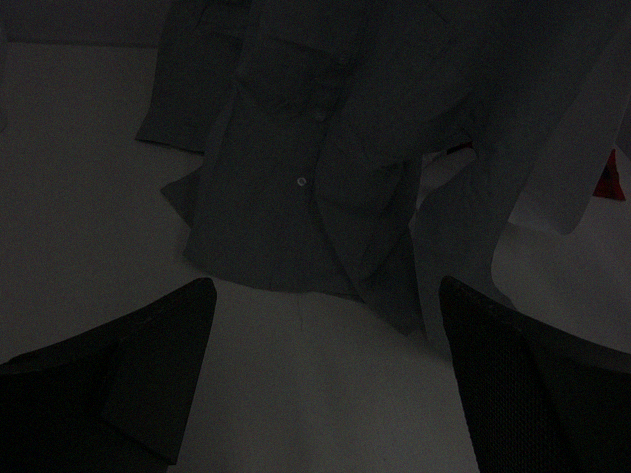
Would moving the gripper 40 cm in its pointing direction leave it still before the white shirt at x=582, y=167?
no
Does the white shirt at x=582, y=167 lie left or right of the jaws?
right
